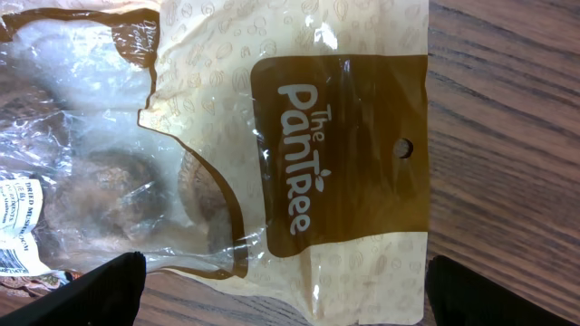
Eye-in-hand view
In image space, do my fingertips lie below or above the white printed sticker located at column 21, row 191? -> below
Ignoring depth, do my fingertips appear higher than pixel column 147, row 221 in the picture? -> no
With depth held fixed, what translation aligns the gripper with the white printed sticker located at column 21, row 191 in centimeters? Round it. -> 11 to the left / 1 up
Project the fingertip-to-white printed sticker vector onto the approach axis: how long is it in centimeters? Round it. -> 4
